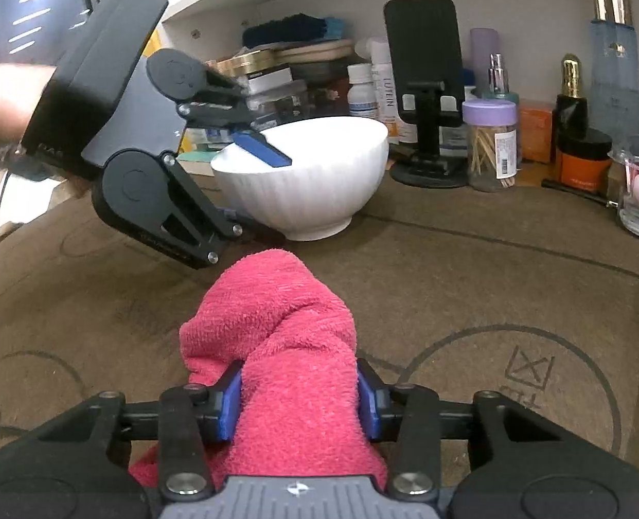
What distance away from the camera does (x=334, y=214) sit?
0.834 feet

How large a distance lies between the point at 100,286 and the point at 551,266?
1.096ft

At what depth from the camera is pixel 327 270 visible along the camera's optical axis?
244 mm

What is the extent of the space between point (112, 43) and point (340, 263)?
0.184 meters

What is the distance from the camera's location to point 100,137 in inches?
6.54

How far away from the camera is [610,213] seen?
236 mm

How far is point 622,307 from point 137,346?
283 mm

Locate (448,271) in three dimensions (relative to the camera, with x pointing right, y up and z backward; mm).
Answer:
(77, -6, -220)

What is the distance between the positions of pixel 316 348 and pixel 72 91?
136 mm

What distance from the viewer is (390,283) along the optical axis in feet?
0.725

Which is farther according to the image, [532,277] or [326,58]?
[326,58]

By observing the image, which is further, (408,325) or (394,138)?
(394,138)

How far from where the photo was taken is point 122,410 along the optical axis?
79 mm

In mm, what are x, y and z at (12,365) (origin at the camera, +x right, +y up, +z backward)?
(-229, -76, -209)

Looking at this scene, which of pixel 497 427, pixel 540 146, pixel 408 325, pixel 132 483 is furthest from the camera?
pixel 540 146

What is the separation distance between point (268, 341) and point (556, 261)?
0.184 metres

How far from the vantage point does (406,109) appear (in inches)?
13.05

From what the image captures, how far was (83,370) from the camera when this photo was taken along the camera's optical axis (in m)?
0.196

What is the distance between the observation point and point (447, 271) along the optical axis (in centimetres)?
22.0

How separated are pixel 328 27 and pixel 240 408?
1.663 ft

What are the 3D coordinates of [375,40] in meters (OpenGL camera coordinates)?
(0.067, 0.252, -0.386)

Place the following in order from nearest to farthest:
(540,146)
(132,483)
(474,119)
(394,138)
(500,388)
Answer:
(132,483) < (500,388) < (474,119) < (540,146) < (394,138)

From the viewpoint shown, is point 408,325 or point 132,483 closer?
point 132,483
